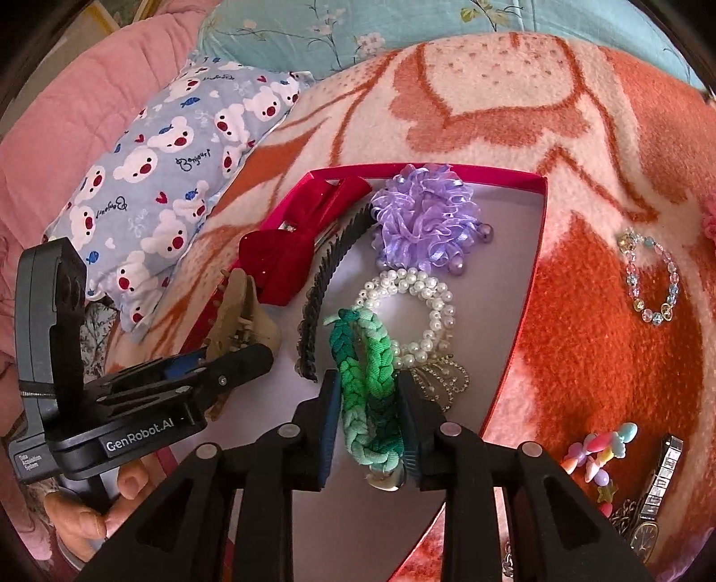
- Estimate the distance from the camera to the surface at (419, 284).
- 14.8 cm
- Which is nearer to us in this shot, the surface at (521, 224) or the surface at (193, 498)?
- The surface at (193, 498)
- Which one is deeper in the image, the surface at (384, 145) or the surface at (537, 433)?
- The surface at (384, 145)
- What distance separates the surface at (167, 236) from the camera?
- 31.7 cm
